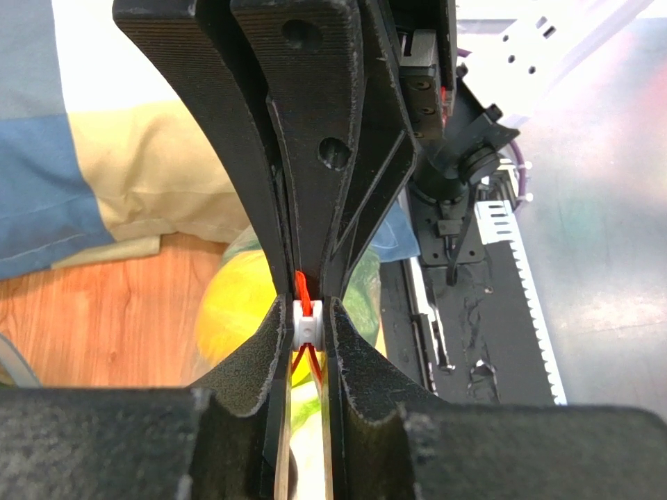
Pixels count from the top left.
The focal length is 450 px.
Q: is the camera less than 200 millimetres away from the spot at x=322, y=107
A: Yes.
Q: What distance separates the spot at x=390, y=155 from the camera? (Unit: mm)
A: Around 150 millimetres.
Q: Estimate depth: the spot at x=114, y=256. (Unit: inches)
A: Around 17 inches.
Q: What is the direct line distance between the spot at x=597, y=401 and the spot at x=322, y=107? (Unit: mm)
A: Around 468 millimetres.
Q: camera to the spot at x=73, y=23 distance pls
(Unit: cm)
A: Around 35 centimetres.
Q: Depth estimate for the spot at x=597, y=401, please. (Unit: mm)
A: Around 448 millimetres.
